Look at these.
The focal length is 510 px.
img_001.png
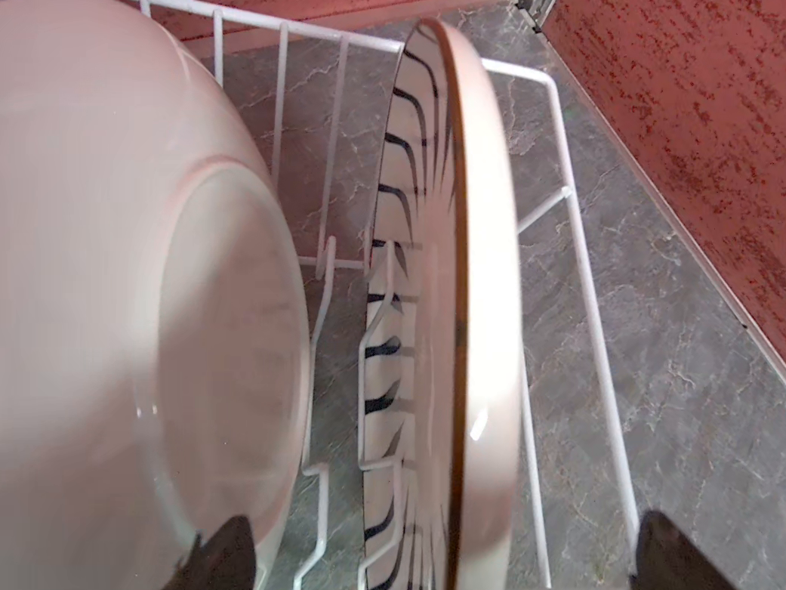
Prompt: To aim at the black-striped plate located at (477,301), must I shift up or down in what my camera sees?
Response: up

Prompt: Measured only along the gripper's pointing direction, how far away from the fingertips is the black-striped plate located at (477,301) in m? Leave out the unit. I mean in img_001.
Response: 0.019

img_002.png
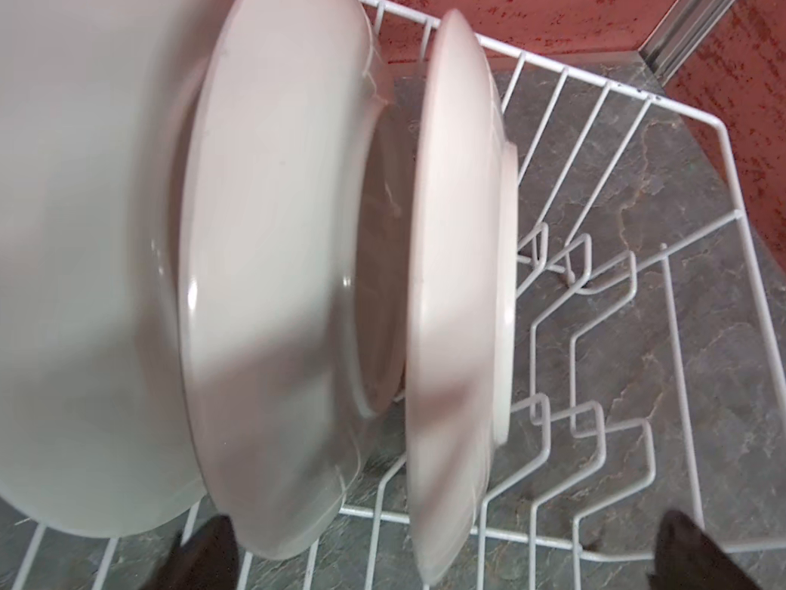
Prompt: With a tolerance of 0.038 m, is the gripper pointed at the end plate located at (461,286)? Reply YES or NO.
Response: YES.

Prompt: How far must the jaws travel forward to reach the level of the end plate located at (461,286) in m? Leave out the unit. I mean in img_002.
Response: 0.049

